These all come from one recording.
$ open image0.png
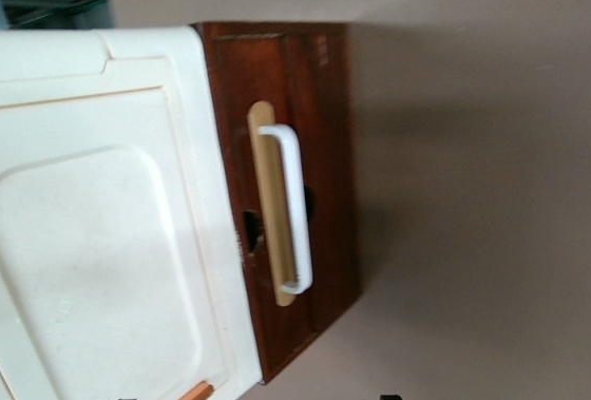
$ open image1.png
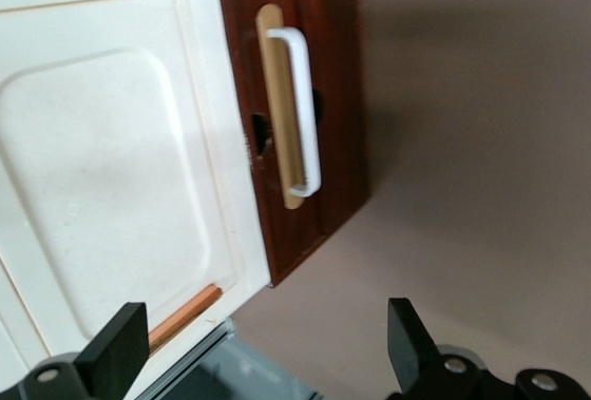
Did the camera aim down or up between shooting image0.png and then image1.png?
down

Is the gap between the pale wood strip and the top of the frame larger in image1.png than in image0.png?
no

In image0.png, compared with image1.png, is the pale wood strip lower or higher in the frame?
lower

